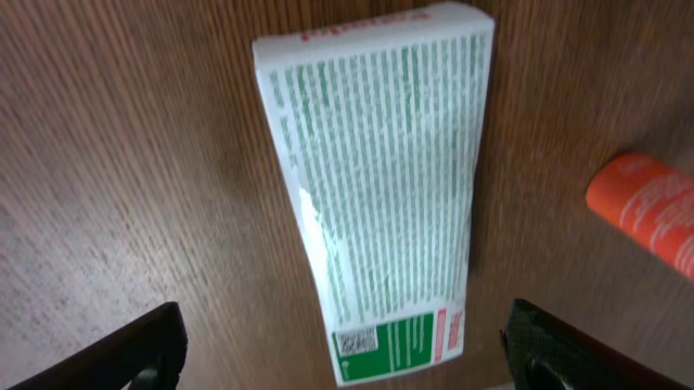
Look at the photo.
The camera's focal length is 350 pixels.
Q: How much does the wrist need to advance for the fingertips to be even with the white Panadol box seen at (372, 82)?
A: I'd say 7 millimeters.
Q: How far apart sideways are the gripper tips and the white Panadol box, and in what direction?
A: 6 millimeters right, approximately.
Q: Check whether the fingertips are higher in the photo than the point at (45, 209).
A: No.
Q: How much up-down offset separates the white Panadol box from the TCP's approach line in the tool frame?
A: Looks like 61 millimeters up.
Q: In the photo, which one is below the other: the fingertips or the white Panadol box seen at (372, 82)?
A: In the photo, the fingertips are below the white Panadol box seen at (372, 82).
